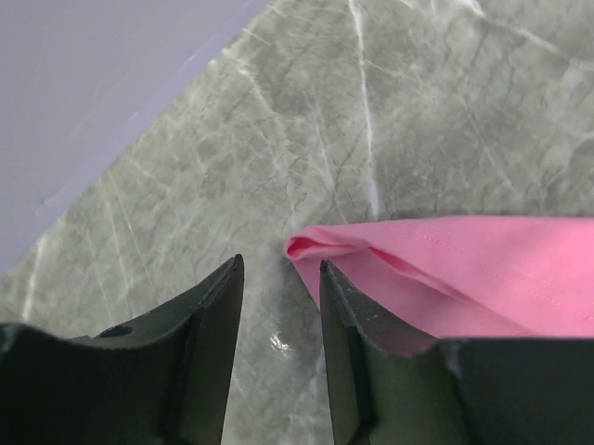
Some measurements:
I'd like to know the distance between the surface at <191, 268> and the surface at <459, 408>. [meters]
0.183 meters
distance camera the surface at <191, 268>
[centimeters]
19.9 centimeters
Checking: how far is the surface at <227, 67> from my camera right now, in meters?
0.202 meters
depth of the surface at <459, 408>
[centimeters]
3.1 centimeters
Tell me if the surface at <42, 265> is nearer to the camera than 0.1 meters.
no
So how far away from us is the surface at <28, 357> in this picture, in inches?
1.4 inches
